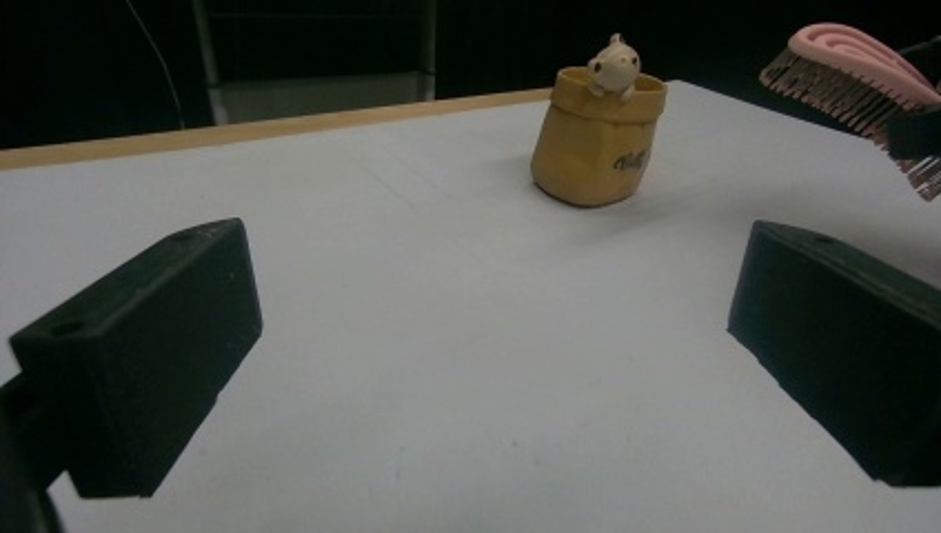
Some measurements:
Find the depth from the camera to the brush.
228 mm
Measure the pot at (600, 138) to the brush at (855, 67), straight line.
127 mm
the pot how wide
73 mm
